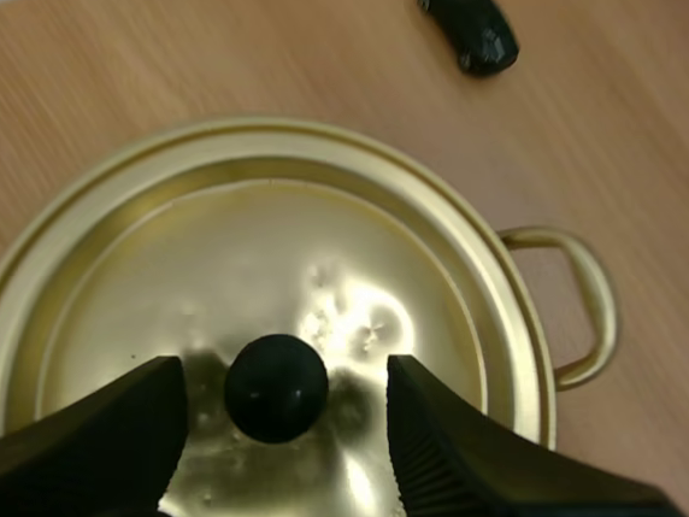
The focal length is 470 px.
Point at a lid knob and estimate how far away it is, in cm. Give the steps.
Pixel: (276, 388)
Endpoints: (246, 435), (306, 344)
Apparent size = sqrt((306 - 246)**2 + (435 - 344)**2) = 109 px
Actual size ~ 2.7 cm
Depth = focal length * actual size / apparent size = 470 * 2.7 / 109 = 11.6 cm
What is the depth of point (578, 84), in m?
0.27
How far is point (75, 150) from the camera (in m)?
0.22
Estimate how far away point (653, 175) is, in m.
0.27
